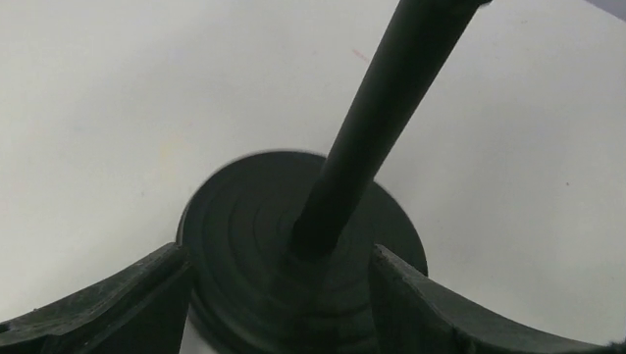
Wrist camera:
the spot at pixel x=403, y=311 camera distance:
3.8 in
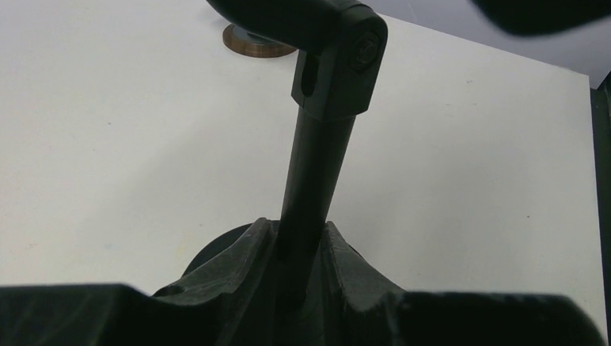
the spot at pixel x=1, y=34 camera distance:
14.9 in
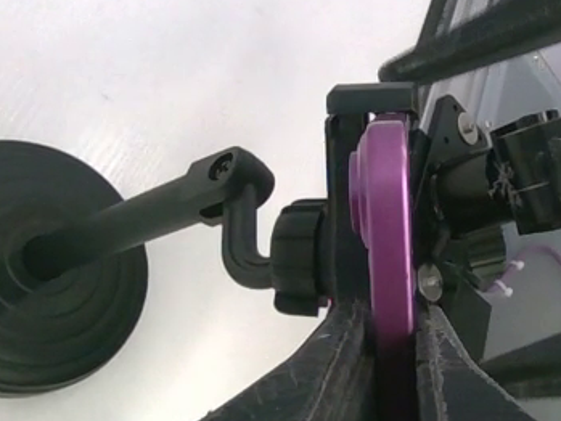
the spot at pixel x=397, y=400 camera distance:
4.8 in
